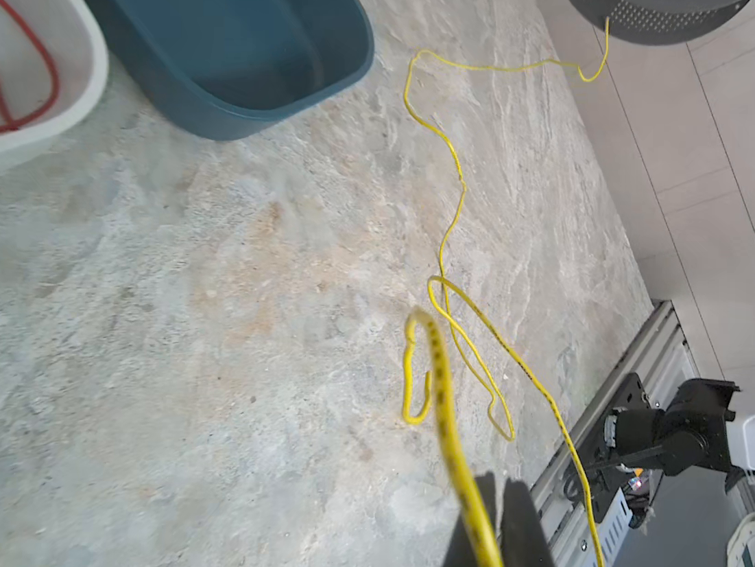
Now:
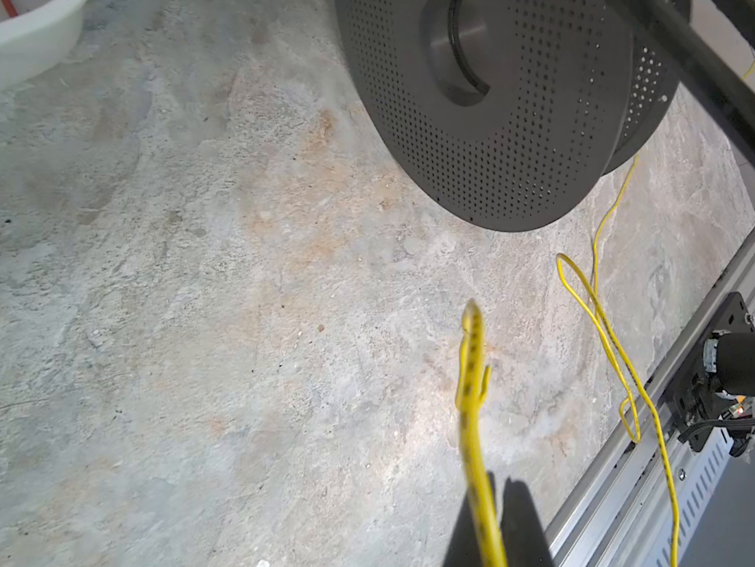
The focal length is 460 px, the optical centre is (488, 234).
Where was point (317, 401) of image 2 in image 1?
[243, 470]
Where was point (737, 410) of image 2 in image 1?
[635, 484]
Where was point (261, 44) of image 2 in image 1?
[223, 144]
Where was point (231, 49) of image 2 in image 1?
[195, 146]
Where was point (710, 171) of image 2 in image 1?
[612, 265]
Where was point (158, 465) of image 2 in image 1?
[81, 533]
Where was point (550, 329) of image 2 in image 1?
[467, 404]
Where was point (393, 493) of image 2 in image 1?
[308, 564]
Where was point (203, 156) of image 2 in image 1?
[159, 238]
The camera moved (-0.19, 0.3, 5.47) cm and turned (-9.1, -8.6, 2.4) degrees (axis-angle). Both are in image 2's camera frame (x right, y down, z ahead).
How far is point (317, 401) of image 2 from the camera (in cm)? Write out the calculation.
Same point in image 1: (243, 470)
Lens distortion: small, but non-square pixels can throw off triangulation
Depth ≈ 26.7 cm
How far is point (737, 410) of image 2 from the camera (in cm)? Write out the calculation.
Same point in image 1: (635, 484)
Lens distortion: small, but non-square pixels can throw off triangulation
Depth ≈ 51.6 cm
